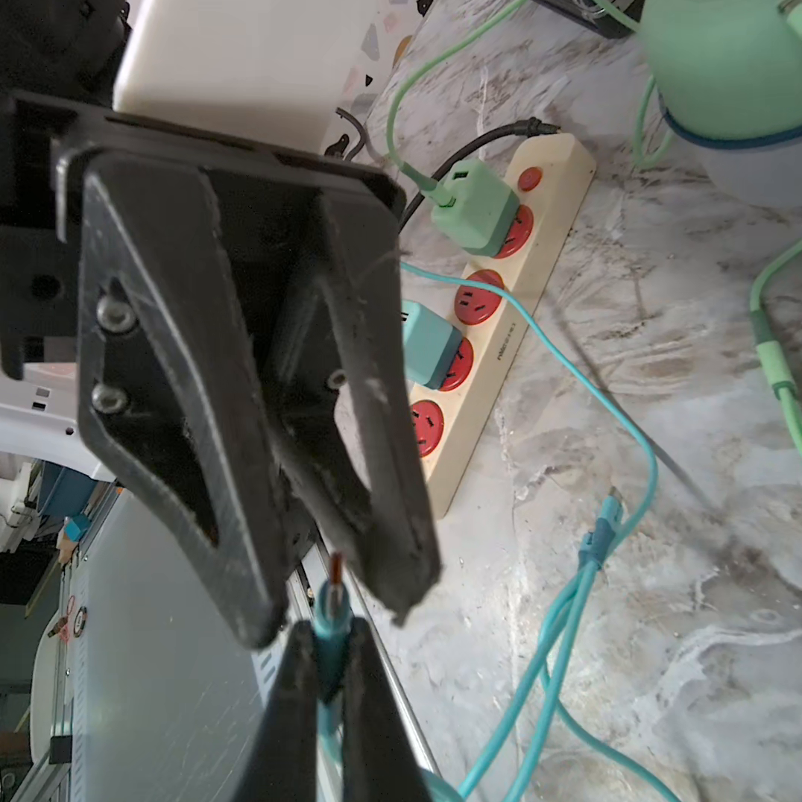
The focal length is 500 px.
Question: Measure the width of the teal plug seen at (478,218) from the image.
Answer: 5.3 cm

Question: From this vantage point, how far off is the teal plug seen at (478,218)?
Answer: 31.0 cm

